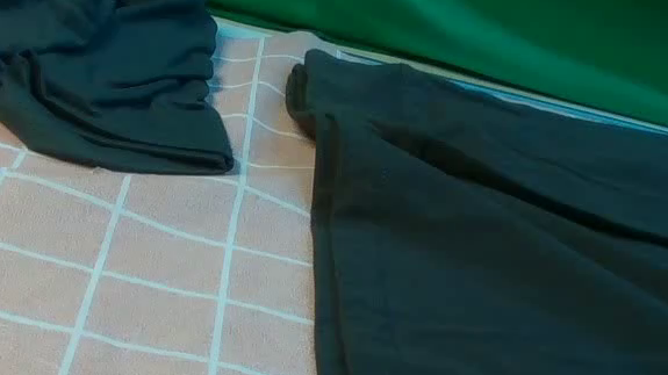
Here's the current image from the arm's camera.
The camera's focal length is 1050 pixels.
Looking at this photo, is the spot at pixel x=48, y=24 or the spot at pixel x=595, y=355 farther from where the picture was taken? Answer in JSON. -> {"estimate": "spot at pixel x=48, y=24"}
Checking: how far is the spot at pixel x=228, y=180 from my camera right now, in cm? Answer in JSON. -> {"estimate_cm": 47.3}
How far away does the spot at pixel x=322, y=57 sit from the point where this was shot, in cm? Answer in JSON. -> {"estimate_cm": 57.5}
Which of these is closer to the viewer: the spot at pixel x=209, y=322 or the spot at pixel x=177, y=121? Answer in JSON. -> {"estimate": "spot at pixel x=209, y=322"}
Report the depth value at the spot at pixel x=30, y=141. (in cm) Answer in JSON. -> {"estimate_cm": 44.5}
